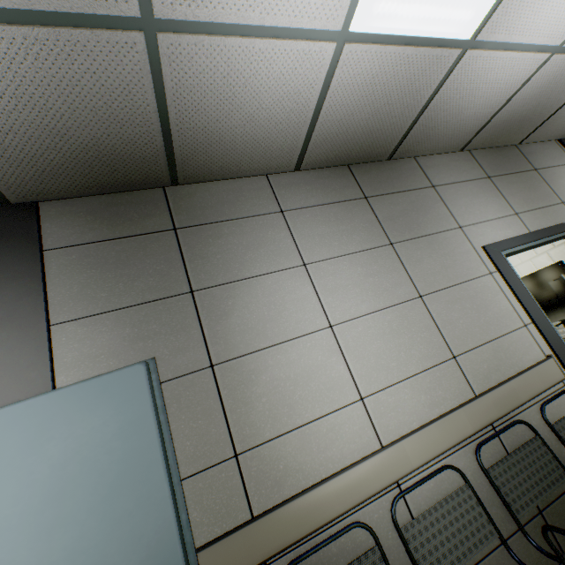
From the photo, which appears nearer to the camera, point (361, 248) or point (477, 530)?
point (477, 530)

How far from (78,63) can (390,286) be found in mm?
2210

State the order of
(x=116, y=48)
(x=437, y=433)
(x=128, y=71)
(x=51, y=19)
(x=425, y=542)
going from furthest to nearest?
(x=437, y=433)
(x=425, y=542)
(x=128, y=71)
(x=116, y=48)
(x=51, y=19)

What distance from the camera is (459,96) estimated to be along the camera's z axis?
2312 millimetres

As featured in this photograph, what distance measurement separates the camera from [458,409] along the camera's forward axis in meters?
1.84

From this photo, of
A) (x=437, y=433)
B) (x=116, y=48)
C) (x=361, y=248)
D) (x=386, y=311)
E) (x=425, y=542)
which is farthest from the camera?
(x=361, y=248)

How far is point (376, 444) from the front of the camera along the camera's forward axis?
1.68 metres

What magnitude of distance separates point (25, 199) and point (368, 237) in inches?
93.9

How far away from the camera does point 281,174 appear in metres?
2.40

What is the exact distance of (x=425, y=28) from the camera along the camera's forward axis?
168cm

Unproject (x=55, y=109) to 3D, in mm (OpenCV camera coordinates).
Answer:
(-1112, -849, 1382)

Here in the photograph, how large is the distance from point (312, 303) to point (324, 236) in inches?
23.1

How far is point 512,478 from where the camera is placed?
5.55 ft

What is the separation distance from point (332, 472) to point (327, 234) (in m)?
1.59

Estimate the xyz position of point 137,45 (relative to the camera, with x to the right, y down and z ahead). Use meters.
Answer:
(-0.65, -1.07, 1.27)

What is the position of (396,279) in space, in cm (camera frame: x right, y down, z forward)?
(90, -2, 221)

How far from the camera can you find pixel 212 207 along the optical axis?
211 cm

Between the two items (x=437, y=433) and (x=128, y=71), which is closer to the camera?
(x=128, y=71)

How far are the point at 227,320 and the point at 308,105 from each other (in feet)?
4.97

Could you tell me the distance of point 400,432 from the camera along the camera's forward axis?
5.72 feet

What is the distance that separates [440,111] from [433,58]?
599 millimetres

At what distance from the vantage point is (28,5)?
105 cm

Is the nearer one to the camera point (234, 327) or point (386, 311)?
point (234, 327)
